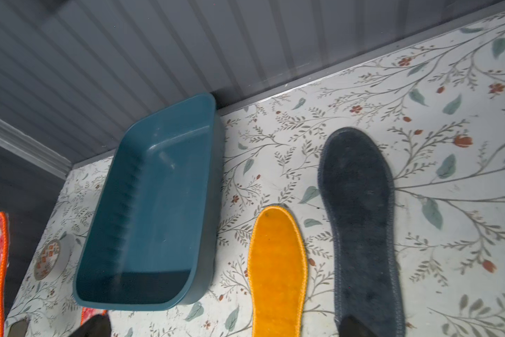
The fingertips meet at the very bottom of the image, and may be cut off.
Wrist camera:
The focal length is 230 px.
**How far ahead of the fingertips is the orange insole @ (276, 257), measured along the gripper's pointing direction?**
The axial distance from the jaws to the orange insole @ (276, 257) is 18.0 centimetres.

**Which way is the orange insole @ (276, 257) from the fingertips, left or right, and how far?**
To line the gripper up with the orange insole @ (276, 257), it needs to move 6.5 centimetres right.

